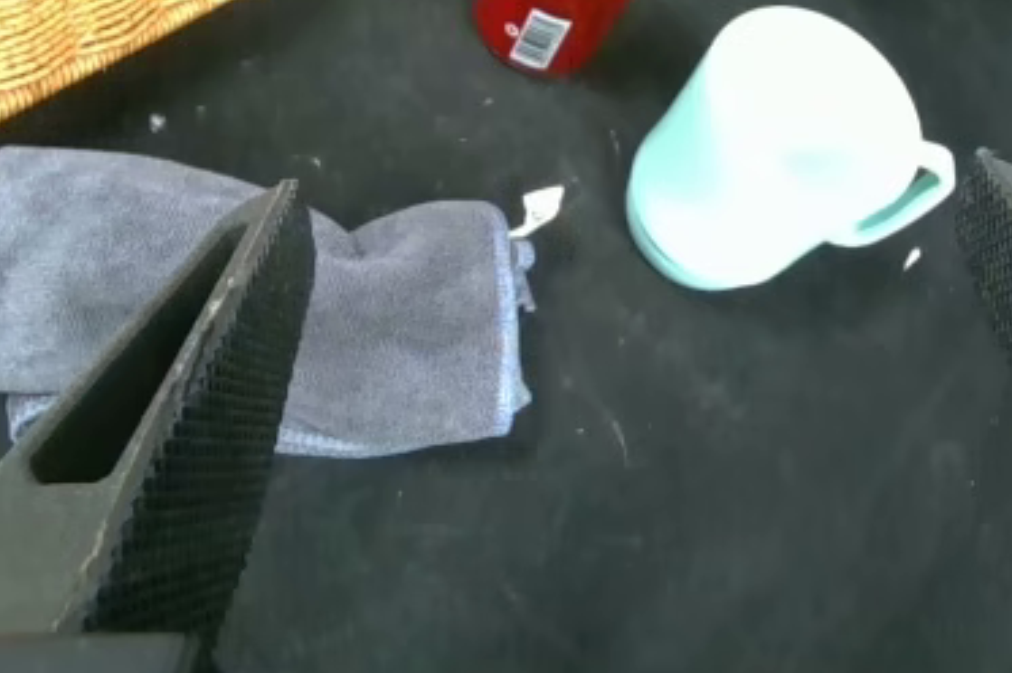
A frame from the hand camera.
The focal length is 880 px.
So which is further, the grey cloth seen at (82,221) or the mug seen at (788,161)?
The mug
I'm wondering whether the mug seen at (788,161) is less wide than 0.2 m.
Yes
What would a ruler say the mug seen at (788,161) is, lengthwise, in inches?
4.4 in
